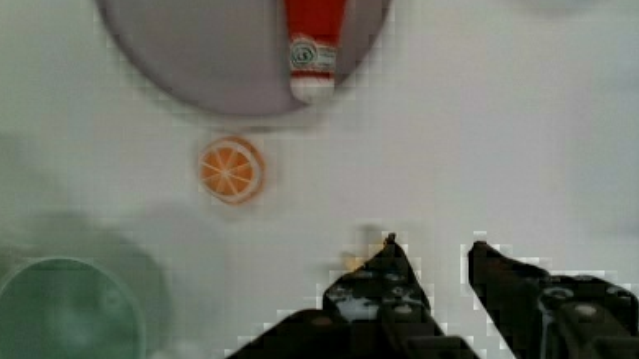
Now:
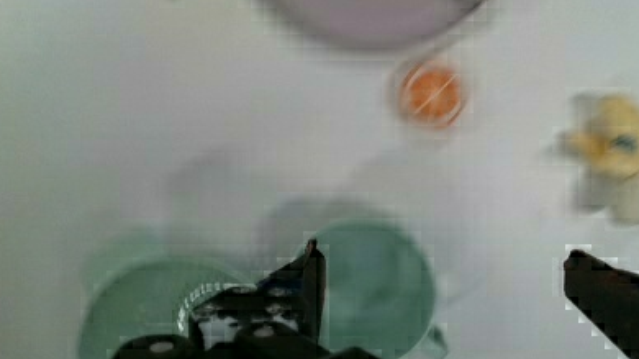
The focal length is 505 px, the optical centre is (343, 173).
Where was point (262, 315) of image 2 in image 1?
on the gripper
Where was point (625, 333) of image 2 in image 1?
on the gripper
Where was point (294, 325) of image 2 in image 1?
on the gripper
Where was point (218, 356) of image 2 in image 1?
on the gripper
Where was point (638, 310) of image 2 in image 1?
on the gripper
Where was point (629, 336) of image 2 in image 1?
on the gripper
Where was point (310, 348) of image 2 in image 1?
on the gripper
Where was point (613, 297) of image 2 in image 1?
on the gripper
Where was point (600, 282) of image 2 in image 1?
on the gripper
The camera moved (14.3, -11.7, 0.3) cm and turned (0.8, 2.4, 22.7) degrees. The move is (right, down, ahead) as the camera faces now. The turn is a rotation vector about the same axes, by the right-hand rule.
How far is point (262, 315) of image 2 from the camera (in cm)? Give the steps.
Same point in image 1: it moves with the camera, so can't triangulate
Depth by eye ≈ 11.0 cm
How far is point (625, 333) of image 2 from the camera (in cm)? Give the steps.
Same point in image 1: it moves with the camera, so can't triangulate
Depth by eye ≈ 13.7 cm
